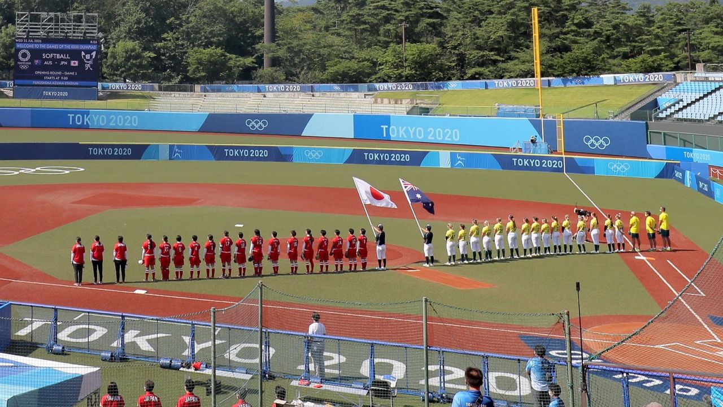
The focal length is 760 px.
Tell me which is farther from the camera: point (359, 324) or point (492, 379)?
point (359, 324)

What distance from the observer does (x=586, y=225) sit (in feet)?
92.5

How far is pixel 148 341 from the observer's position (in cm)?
1503

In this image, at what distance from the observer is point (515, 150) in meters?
50.0

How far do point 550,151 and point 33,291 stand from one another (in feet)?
113

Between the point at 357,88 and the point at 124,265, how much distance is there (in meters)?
54.6

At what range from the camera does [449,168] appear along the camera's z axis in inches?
1773

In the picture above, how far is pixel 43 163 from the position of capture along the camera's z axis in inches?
1778

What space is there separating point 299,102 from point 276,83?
11.6 meters

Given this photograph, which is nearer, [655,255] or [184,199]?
[655,255]

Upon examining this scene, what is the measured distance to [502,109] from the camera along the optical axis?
5403 cm

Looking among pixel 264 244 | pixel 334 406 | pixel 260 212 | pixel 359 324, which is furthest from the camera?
pixel 260 212

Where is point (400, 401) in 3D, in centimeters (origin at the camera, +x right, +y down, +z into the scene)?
(65, 327, 1260)

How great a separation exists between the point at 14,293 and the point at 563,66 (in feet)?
214

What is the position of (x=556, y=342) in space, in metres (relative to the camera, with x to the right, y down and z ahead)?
(4.15, 2.97, 16.28)

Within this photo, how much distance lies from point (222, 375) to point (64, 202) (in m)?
23.4

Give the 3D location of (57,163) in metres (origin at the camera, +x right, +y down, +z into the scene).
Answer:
(-18.00, -2.36, 45.16)

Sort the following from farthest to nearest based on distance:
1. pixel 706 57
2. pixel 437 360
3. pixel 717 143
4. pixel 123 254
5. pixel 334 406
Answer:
pixel 706 57 → pixel 717 143 → pixel 123 254 → pixel 437 360 → pixel 334 406

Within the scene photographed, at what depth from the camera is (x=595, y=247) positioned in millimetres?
26125

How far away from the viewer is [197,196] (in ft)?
118

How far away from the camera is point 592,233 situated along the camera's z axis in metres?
26.2

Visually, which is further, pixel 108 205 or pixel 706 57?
pixel 706 57

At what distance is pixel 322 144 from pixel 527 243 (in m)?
31.5
